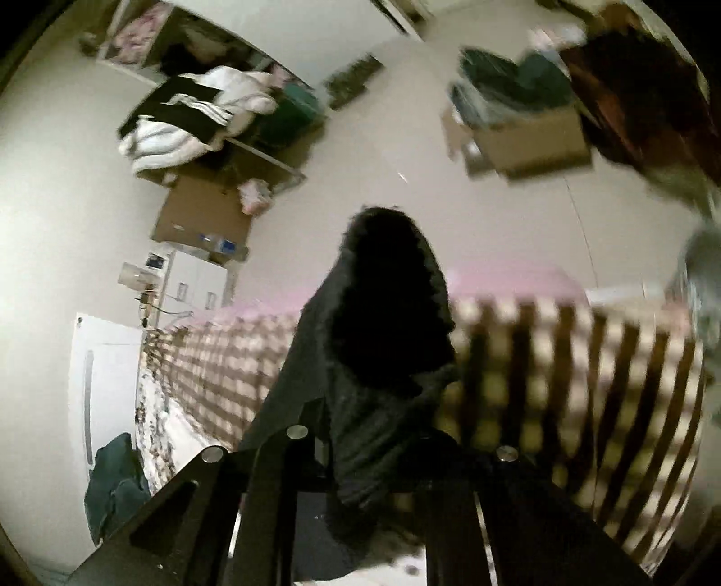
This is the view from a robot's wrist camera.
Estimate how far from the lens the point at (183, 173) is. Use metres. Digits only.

1.25

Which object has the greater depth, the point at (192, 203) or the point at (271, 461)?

point at (192, 203)

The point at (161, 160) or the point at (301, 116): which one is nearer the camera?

point at (161, 160)

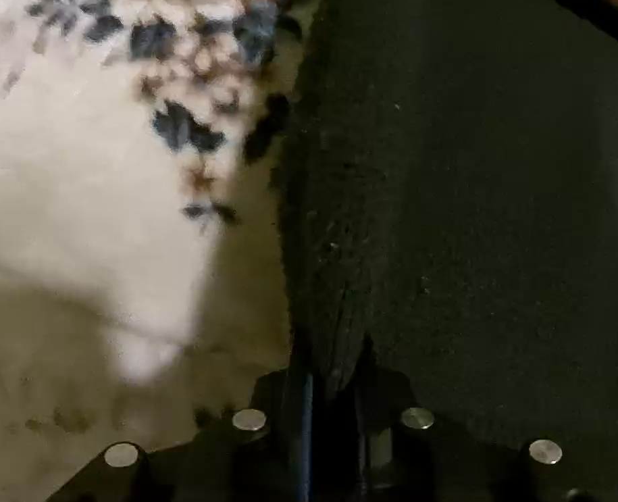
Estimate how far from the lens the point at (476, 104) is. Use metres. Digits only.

0.18

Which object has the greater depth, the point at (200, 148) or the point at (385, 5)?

point at (200, 148)

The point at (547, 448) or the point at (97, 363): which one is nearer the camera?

point at (547, 448)

